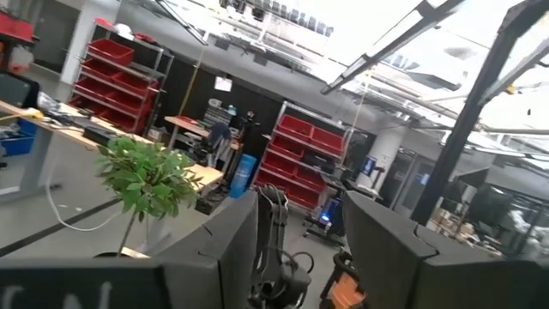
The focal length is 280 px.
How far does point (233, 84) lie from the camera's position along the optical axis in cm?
513.9

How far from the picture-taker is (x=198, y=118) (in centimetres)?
516.5

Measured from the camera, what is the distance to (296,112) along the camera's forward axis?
5.023 m

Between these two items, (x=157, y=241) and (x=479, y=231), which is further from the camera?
(x=479, y=231)

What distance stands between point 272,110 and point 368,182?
2107 mm

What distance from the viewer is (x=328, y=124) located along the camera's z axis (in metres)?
4.966

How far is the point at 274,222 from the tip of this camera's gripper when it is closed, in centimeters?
61.9

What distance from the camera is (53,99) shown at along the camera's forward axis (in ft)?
8.375

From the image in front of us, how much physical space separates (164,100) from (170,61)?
724 mm

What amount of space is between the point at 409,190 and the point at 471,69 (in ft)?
6.782

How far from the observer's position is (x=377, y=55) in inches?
110.08

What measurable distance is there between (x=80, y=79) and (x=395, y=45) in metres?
5.176

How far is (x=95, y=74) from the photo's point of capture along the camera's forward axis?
490.9 cm

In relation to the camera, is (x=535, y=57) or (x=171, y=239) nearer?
(x=535, y=57)

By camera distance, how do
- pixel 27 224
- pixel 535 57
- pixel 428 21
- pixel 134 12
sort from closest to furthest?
pixel 535 57, pixel 428 21, pixel 27 224, pixel 134 12

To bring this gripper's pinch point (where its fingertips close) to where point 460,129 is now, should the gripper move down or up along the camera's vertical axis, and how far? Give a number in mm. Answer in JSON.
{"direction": "up", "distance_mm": 88}

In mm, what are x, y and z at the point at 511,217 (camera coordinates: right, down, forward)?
(3762, 966, 4396)

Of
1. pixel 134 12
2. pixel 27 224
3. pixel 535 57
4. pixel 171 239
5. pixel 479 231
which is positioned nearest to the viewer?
pixel 535 57

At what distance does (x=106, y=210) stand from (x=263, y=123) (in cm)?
299.4

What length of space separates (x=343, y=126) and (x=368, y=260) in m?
5.107

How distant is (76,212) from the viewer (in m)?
2.584

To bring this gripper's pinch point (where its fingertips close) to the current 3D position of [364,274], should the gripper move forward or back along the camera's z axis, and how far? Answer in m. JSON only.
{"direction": "back", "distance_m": 0.023}

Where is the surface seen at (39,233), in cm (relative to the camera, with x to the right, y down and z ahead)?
(-185.2, 59.3, 214.8)

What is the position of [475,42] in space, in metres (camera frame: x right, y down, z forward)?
(2.293, -1.322, 3.164)

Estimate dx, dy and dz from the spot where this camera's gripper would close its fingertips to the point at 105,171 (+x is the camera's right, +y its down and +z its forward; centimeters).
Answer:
(-40.2, 1.3, 51.9)

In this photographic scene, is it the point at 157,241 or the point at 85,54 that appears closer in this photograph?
the point at 157,241

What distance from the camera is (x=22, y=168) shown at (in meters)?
2.892
